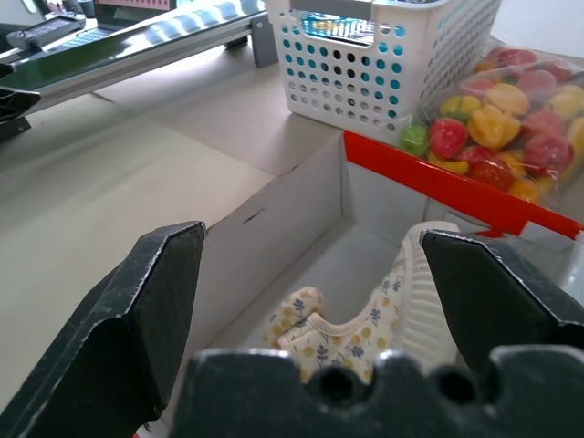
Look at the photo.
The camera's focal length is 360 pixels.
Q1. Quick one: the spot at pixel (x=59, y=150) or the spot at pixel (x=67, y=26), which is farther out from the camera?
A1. the spot at pixel (x=67, y=26)

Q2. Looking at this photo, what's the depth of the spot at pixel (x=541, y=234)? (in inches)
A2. 7.7 in

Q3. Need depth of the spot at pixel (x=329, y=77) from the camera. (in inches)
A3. 13.7 in

